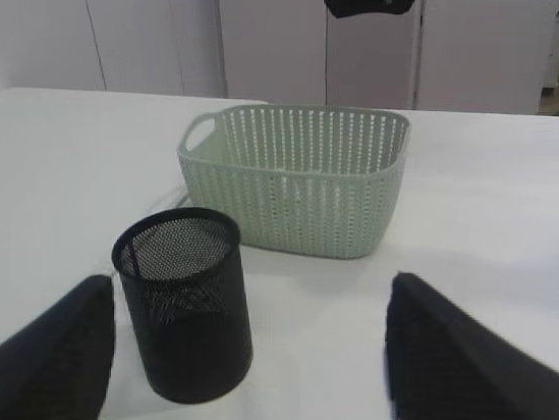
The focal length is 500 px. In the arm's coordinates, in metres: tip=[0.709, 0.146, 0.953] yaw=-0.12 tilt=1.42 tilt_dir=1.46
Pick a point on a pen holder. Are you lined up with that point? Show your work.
Pen holder: pixel (185, 302)
Spot straight below the gripper: below the picture
Error right in the picture ≈ -0.048 m
Error up in the picture ≈ 0.135 m
Picture right, in the arm's axes = (cos(yaw), sin(yaw)) = (cos(-0.12), sin(-0.12)) = (0.993, -0.120)
Picture up, in the arm's axes = (-sin(yaw), cos(yaw)) = (0.120, 0.993)
Move = error right × picture right + error up × picture up = -0.048 × (0.993, -0.120) + 0.135 × (0.120, 0.993) = (-0.031, 0.140) m
Target = tip + move = (0.709, 0.146) + (-0.031, 0.140) = (0.678, 0.286) m
Length of the move = √((-0.031)² + 0.140²) = 0.143 m
Lined up (within 0.02 m)? 0.143 ≥ 0.02, so no
